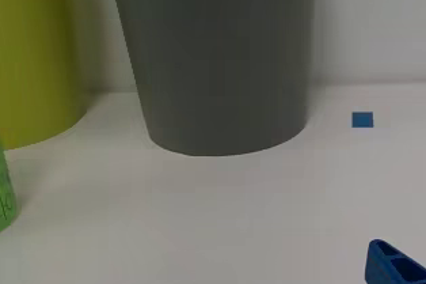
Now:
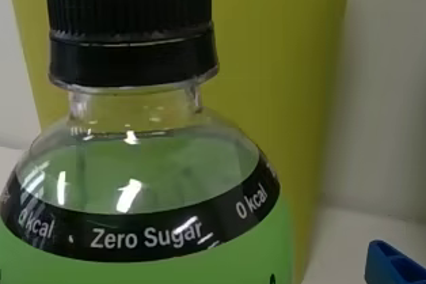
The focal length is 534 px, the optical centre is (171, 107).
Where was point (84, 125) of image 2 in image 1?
out of view
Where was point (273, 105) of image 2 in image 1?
[21, 13]
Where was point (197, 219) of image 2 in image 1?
out of view
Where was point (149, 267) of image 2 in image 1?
out of view
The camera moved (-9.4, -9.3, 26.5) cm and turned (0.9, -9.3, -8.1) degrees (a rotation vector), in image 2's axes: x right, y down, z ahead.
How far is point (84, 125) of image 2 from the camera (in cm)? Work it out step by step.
In image 1: out of view, so can't triangulate
Depth by eye ≈ 9.9 cm
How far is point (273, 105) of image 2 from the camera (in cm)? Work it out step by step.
In image 1: (21, 13)
Lens distortion: small
Corrected for the turn = (21, 13) rotated by (-0.9, 9.3, 8.1) degrees = (125, 11)
Parallax in x = 125 - 273 = -148 px
Pixels from centre = 125 - 171 = -46 px
Depth = (focal length · move right - pixels from centre · move ahead) / parallax = (534 · (-9.4) - (-46) · 26.5) / (-148) = (-5019.6 - (-1219)) / (-148) = -3800.6 / (-148) = 25.7 cm
